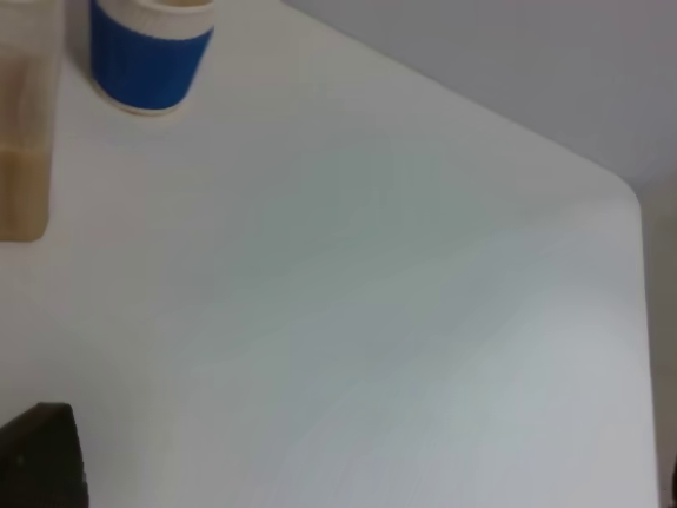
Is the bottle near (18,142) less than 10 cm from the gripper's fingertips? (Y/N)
N
